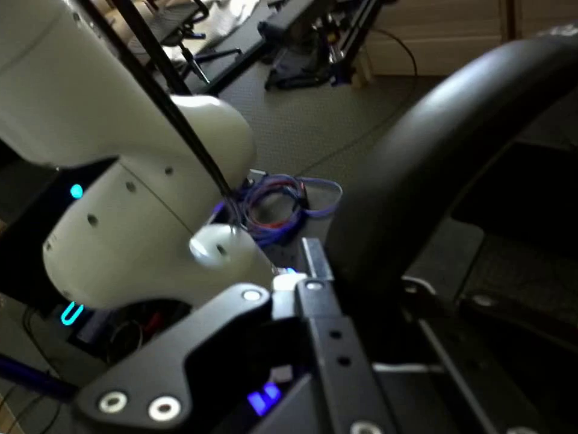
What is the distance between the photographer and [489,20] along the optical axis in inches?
73.52

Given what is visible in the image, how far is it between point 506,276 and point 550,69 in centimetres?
150.4

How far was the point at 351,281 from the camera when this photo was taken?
0.128m

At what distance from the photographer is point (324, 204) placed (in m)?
0.905

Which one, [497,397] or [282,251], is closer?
[497,397]

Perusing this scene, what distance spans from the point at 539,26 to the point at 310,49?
137.0 cm

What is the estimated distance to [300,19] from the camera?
57.6cm

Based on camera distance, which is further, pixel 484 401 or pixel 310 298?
pixel 310 298

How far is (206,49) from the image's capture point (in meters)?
3.626

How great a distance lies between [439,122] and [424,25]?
86.21 inches

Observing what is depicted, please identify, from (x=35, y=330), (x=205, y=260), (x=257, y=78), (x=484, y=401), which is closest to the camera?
(x=484, y=401)

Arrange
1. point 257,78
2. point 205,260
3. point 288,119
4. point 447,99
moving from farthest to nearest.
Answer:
point 257,78, point 288,119, point 205,260, point 447,99

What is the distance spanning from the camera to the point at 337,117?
234.7cm

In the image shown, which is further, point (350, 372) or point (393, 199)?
point (393, 199)

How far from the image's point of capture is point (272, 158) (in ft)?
7.750

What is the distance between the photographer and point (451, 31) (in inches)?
78.89

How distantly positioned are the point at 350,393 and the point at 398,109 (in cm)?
224.7

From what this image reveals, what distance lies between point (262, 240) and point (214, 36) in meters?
3.215

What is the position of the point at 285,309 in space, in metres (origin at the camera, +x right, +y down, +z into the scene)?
(-0.001, 0.026, 0.124)

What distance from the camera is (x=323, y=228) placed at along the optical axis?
87.4 centimetres

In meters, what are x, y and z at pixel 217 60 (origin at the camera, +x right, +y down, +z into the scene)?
(-0.564, -1.222, 3.432)

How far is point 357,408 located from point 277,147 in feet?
7.734

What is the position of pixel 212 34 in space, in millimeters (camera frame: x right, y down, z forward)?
(-634, -1518, 3646)
